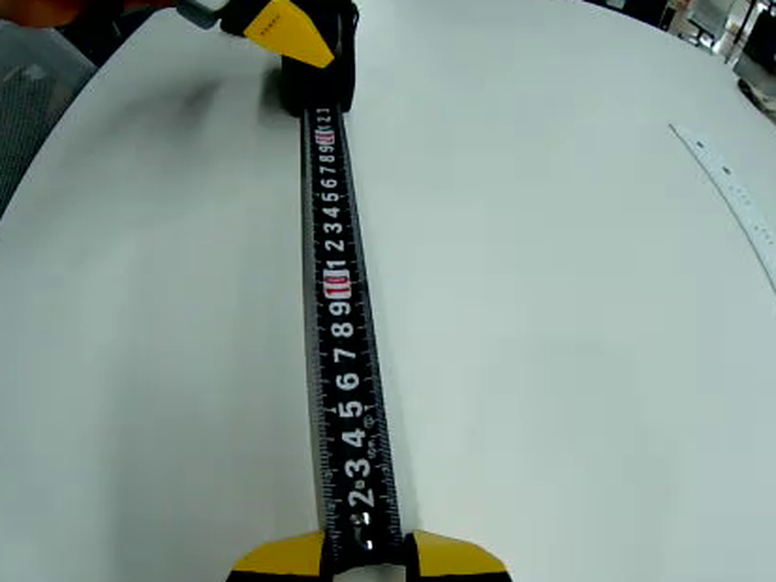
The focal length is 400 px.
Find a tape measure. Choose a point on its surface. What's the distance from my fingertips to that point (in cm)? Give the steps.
Where the fingertips would meet: pixel (382, 529), depth ≈ 12.5 cm
Tape measure: pixel (361, 522), depth ≈ 11.2 cm
Forward = object depth - fingertip depth = 11.2 - 12.5 = -1.3 cm
Right of the fingertips ≈ -0.7 cm
Down from the fingertips ≈ -0.9 cm
Distance = sqrt(forward^2 + right^2 + down^2) = sqrt((-1.3)^2 + (-0.7)^2 + (-0.9)^2) = 1.7 cm
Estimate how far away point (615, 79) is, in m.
0.275
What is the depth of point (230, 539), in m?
0.126
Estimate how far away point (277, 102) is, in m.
0.228
